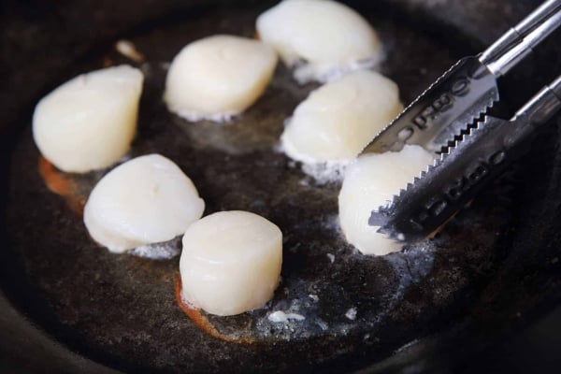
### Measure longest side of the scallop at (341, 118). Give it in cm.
Probably 4.1 centimeters.

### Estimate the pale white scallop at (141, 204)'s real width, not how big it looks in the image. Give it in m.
Around 0.035 meters, I'd say.

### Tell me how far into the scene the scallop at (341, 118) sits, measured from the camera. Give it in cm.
Somewhere near 32.7 centimeters.

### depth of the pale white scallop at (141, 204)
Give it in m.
Close to 0.313 meters.

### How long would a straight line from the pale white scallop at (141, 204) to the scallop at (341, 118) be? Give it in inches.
roughly 2.7 inches

